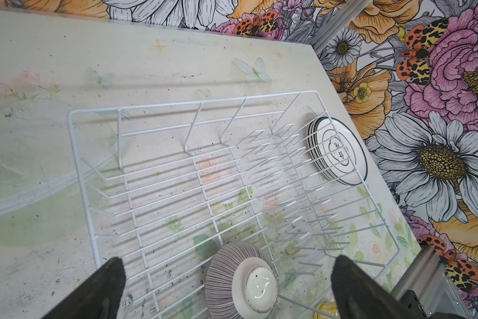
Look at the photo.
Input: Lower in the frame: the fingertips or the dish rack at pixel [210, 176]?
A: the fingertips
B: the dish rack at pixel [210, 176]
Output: A: the fingertips
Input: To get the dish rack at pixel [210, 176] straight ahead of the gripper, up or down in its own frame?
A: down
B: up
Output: A: down
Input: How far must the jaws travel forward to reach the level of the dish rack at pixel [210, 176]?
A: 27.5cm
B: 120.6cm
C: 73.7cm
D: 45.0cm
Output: A: 27.5cm
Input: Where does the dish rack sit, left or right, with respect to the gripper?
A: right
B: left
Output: B: left
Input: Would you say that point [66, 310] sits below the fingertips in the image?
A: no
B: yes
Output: B: yes
